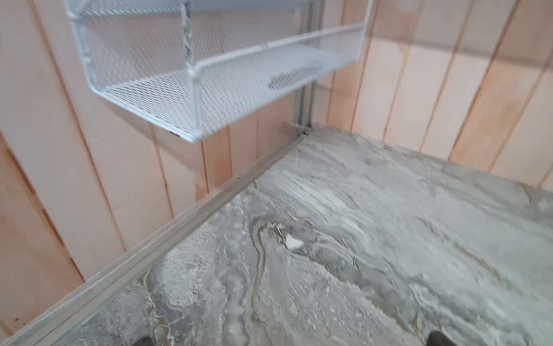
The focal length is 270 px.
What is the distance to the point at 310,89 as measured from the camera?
21.86 inches

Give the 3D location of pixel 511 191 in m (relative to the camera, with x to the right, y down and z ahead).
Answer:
(0.350, 0.026, 0.384)

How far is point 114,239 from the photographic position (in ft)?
1.007

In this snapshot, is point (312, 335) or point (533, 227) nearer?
point (312, 335)

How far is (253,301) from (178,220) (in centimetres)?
17.5

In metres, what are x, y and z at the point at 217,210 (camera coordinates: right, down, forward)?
(-0.072, 0.044, 0.334)

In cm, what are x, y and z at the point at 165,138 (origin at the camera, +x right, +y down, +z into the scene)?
(-12.8, -3.7, 32.7)

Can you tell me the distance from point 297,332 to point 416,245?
0.170m

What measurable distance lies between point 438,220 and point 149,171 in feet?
1.166

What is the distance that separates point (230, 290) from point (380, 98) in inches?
16.45

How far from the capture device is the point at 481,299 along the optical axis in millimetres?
241

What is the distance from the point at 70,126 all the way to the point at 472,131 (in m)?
0.542

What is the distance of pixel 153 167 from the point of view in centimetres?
32.3

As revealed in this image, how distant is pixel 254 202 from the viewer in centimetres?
34.5

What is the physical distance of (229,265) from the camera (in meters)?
0.267

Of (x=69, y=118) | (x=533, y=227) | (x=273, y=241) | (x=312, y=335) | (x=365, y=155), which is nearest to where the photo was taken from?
(x=312, y=335)

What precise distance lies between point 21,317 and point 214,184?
0.247m

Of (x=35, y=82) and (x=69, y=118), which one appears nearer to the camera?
(x=35, y=82)

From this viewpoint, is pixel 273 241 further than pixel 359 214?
No

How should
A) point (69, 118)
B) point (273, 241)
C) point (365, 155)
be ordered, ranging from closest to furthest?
point (69, 118) → point (273, 241) → point (365, 155)

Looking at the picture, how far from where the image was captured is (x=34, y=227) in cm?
24.2

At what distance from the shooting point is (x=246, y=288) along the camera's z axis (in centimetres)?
24.6

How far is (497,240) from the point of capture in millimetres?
305
